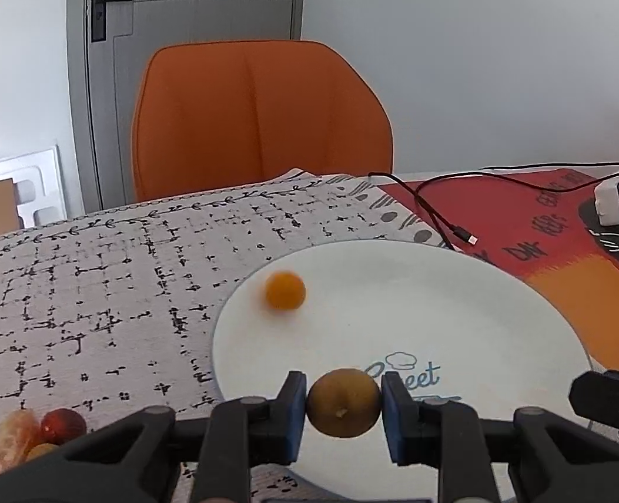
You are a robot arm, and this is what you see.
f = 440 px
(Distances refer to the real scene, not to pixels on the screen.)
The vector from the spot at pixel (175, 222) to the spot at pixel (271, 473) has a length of 28 cm.
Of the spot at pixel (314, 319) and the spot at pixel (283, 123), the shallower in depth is the spot at pixel (314, 319).
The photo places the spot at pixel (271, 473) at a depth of 18 cm.
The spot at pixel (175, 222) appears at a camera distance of 40 cm.
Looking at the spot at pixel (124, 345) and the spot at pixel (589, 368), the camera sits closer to the spot at pixel (589, 368).
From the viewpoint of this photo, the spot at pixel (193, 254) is 35 cm away.
